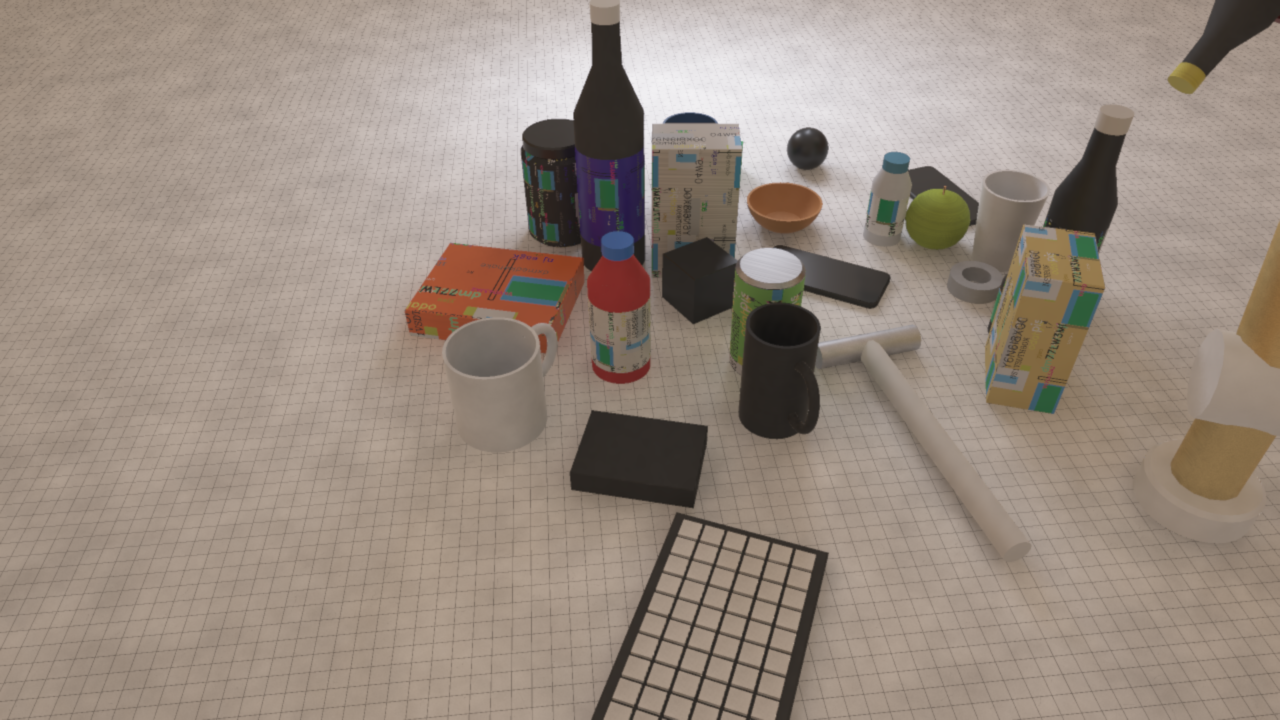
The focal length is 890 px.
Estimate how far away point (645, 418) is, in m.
0.827
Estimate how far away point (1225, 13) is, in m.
0.909
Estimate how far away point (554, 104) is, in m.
1.394
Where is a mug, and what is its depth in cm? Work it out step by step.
Pixel: (504, 398)
Endpoints: (485, 450), (503, 318)
Size in pixels = √((503 − 485)² + (450 − 318)²) = 133 px
Actual size ≈ 12.4 cm
Distance = focal length × actual size / size in pixels = 890 × 12.4 / 133 = 83.0 cm
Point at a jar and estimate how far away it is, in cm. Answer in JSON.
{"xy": [551, 182], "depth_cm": 102.4}
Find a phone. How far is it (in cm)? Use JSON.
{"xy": [841, 279], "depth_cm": 101.8}
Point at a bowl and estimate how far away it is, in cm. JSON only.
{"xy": [784, 206], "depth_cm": 114.0}
